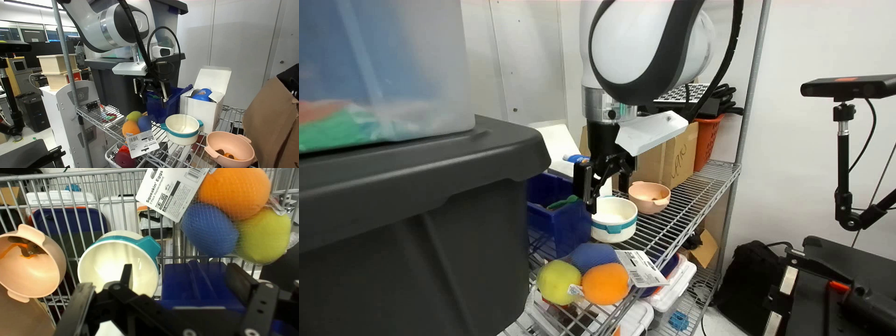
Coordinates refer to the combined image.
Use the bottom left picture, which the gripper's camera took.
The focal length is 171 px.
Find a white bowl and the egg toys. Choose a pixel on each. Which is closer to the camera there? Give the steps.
White bowl: at (110, 262), depth ≈ 31.3 cm
Egg toys: at (233, 210), depth ≈ 21.2 cm
Compare the depths: 21.2 < 31.3
Closer to the camera: egg toys
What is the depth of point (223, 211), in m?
0.22
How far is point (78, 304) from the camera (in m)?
0.10
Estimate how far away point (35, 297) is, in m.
0.29
